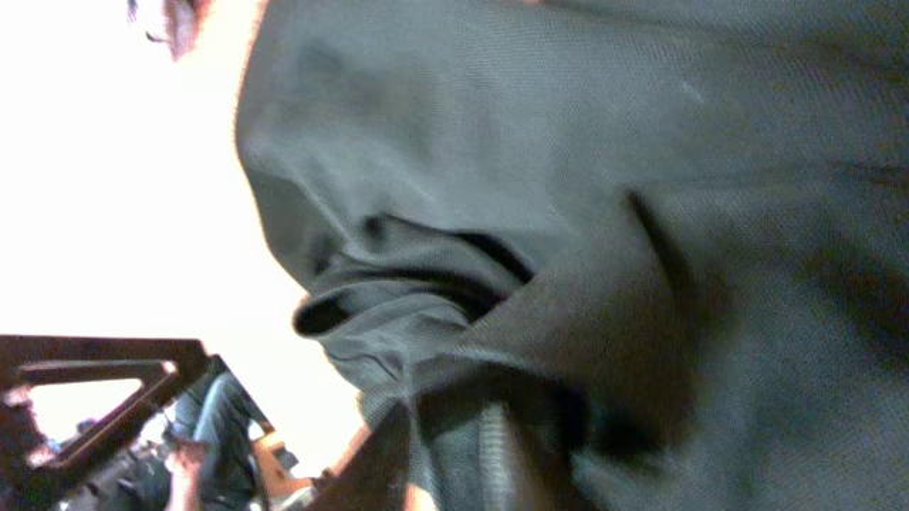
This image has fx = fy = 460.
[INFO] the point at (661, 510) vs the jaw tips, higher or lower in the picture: Lower.
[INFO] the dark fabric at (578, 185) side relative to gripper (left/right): Right.
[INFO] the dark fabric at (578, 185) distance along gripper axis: 45mm.
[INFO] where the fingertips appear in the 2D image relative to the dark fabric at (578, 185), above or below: Below.
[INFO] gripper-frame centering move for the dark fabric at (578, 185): Right by 33mm; up by 37mm.
